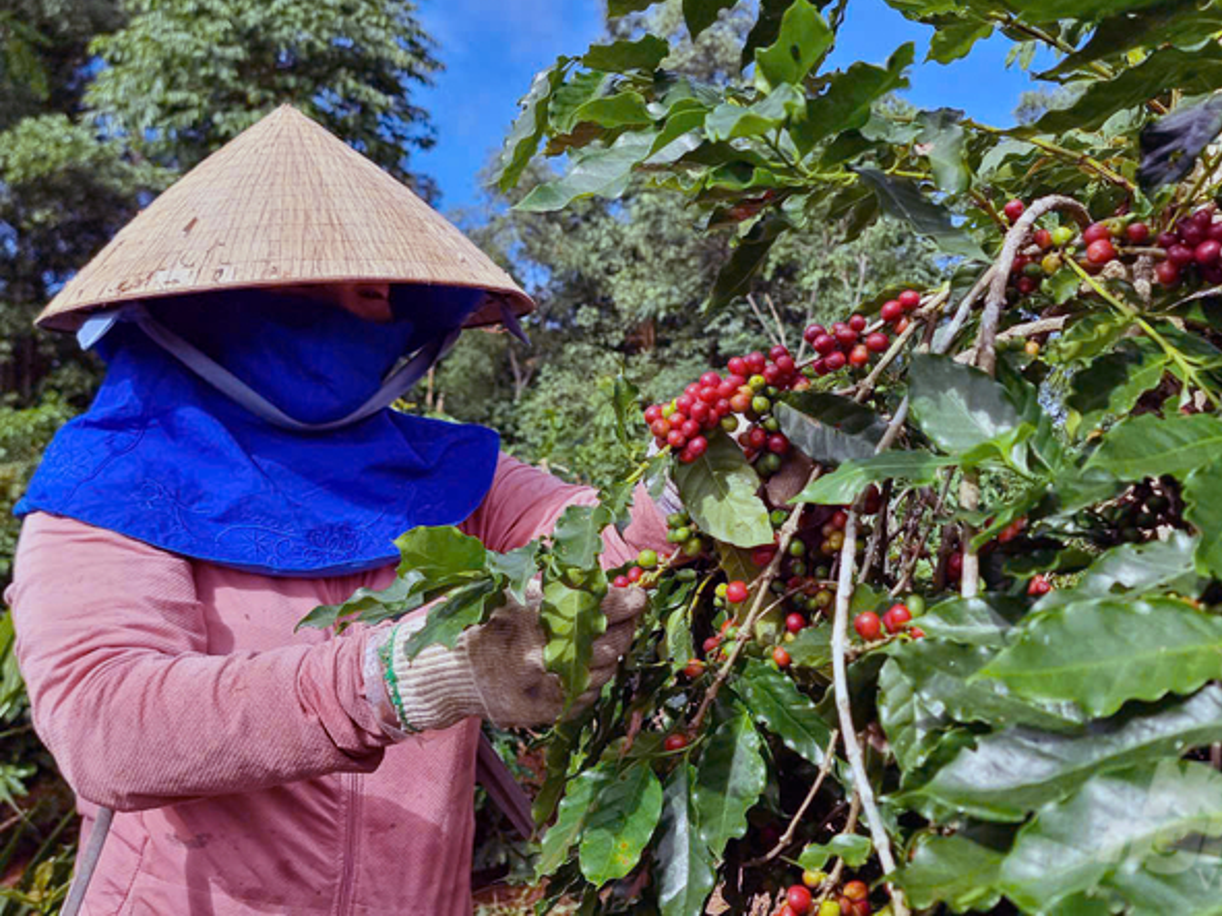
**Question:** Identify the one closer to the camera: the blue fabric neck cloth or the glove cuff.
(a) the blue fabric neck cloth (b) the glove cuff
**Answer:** b

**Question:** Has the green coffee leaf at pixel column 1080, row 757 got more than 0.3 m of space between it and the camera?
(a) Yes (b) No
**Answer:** a

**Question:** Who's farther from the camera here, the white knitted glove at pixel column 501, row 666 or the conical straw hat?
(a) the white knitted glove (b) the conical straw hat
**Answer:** b

